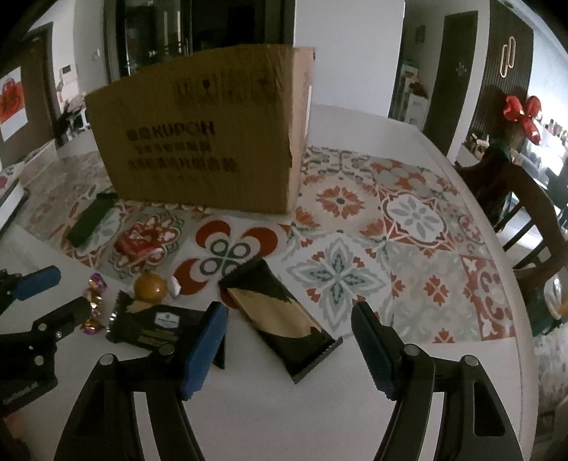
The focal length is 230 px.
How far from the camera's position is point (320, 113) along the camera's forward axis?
479 mm

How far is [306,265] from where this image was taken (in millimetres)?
175

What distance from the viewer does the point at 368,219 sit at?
215 mm

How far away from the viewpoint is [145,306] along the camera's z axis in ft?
0.427

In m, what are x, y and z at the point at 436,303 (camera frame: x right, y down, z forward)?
(0.125, 0.058, 0.146)

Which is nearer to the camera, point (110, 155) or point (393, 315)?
point (393, 315)

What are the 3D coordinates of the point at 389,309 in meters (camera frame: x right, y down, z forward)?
(0.078, 0.058, 0.145)

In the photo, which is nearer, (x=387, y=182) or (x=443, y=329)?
(x=443, y=329)

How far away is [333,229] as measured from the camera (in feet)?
0.666

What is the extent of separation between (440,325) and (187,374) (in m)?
0.173

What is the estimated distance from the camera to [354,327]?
10.1 cm

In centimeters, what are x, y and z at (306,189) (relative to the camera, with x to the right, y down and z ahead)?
(2.5, -4.6, 24.7)

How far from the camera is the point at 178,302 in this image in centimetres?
14.7

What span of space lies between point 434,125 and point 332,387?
3.326 meters

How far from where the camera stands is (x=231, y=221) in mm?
209

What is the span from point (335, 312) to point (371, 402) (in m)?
0.068

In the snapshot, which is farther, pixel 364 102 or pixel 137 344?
pixel 364 102

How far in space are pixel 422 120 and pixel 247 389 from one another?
3.622m

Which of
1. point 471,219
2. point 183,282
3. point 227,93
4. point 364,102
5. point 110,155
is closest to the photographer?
point 227,93

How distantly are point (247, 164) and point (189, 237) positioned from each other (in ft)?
0.275

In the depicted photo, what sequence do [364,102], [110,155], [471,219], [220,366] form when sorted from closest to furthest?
[220,366] → [110,155] → [471,219] → [364,102]

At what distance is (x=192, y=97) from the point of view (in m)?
0.137

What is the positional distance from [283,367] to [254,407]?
31 mm
